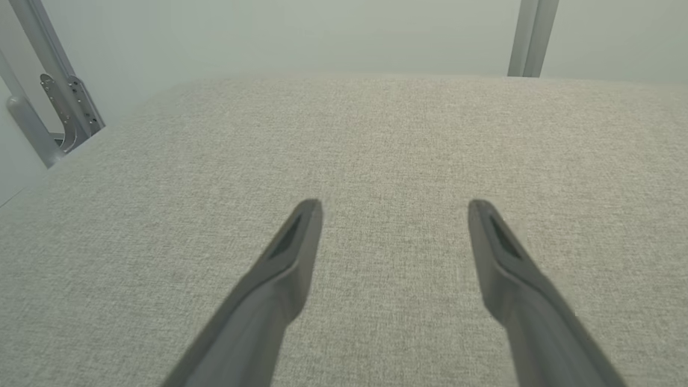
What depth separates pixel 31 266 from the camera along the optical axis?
24.1cm

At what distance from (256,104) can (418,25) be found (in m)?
0.438

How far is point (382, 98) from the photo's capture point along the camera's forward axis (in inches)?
14.72

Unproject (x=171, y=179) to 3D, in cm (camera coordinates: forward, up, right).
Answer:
(29.2, 1.1, -13.0)

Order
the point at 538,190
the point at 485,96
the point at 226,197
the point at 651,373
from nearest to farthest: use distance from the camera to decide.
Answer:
the point at 651,373, the point at 538,190, the point at 226,197, the point at 485,96

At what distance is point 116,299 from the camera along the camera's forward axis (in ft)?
0.696

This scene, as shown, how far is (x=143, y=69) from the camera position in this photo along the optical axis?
2.774 feet

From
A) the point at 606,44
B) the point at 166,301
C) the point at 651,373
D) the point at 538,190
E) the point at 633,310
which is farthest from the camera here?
the point at 606,44

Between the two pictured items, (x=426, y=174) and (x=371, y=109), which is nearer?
(x=426, y=174)

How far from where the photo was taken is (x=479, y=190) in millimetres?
244

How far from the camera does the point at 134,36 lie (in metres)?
0.799

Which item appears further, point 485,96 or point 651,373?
point 485,96

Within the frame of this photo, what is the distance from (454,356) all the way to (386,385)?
3.4 centimetres

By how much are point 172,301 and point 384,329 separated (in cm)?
11.6

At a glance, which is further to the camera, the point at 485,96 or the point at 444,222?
the point at 485,96

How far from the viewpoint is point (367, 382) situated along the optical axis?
0.165 metres

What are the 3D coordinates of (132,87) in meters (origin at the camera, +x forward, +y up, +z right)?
(0.877, 0.246, -0.481)

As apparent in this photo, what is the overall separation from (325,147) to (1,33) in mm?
852

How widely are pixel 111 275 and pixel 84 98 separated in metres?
0.861

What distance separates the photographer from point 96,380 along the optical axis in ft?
0.595

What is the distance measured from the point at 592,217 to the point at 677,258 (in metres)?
0.050

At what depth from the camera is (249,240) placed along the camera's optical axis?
23.3 cm

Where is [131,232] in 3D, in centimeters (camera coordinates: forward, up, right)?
(25.1, -2.5, -13.7)
